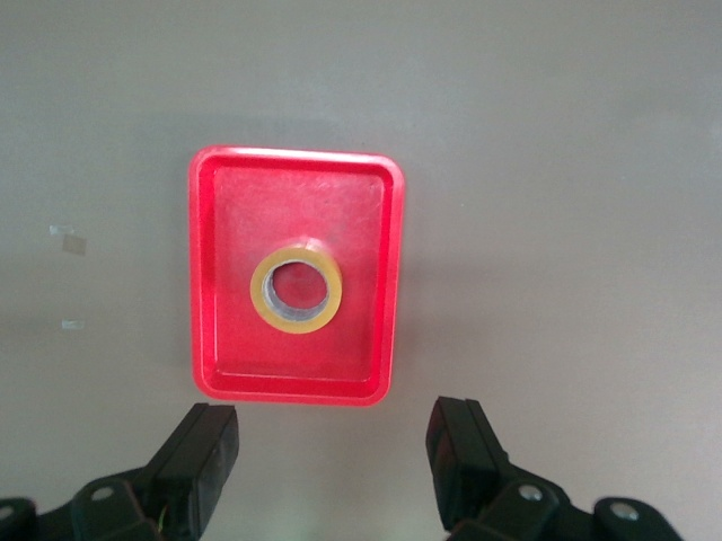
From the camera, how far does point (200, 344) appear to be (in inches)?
22.69

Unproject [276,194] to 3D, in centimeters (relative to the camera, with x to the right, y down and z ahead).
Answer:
(-11.3, -10.1, 56.6)

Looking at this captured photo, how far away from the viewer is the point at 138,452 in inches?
25.17

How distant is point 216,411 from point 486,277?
45.1cm

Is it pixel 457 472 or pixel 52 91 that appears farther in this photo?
pixel 52 91

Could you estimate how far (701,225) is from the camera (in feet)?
1.895

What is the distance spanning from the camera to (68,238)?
1.884 feet

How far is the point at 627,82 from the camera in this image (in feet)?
1.776

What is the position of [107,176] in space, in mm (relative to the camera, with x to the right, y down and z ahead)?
(-331, -124, 559)

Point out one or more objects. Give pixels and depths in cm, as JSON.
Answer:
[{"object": "tape", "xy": [297, 291], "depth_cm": 59.3}, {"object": "red tray", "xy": [216, 338], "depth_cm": 60.3}]

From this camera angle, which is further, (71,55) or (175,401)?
(175,401)

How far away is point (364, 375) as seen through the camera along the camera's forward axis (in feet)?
2.021

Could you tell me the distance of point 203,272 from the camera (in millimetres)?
564

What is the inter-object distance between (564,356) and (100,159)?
0.677 metres

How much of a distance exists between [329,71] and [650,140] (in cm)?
41.8

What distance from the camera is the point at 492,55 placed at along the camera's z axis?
534 mm

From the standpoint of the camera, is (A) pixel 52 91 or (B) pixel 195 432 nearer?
(B) pixel 195 432

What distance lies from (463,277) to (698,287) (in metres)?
0.327
